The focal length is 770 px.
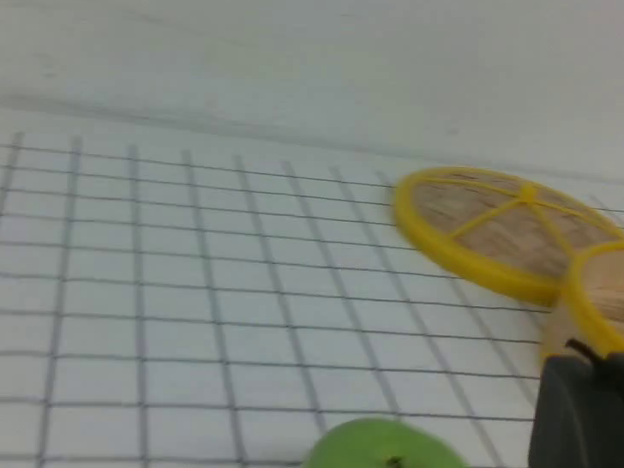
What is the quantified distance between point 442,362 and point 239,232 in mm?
185

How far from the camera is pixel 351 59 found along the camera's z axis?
73.6cm

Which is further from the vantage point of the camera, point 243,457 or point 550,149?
point 550,149

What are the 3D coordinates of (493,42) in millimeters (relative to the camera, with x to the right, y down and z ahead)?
(176, -186, 754)

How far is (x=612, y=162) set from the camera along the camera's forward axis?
0.859m

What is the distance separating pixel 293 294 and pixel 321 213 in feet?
0.447

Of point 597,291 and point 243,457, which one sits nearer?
point 243,457

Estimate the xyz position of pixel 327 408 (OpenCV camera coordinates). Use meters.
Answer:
(0.009, 0.098, 0.436)

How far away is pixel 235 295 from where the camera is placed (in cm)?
51.3

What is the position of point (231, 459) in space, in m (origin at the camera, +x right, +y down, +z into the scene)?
(-0.040, 0.111, 0.384)

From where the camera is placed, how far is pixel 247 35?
2.314ft

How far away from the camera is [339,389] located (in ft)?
1.485

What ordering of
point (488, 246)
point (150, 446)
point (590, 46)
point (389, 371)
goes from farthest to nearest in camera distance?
point (590, 46), point (488, 246), point (389, 371), point (150, 446)

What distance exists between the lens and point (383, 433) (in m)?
0.328

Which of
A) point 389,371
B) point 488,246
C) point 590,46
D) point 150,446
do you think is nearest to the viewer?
point 150,446

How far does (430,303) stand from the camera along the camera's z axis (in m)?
0.566

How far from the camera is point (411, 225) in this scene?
0.640 m

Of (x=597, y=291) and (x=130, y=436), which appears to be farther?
(x=597, y=291)

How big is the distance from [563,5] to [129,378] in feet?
1.831

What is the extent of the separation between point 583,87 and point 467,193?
21.4 cm

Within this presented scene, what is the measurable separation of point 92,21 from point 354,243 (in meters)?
0.304

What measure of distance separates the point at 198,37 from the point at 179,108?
0.233 feet

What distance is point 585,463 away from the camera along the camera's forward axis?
3.63 inches
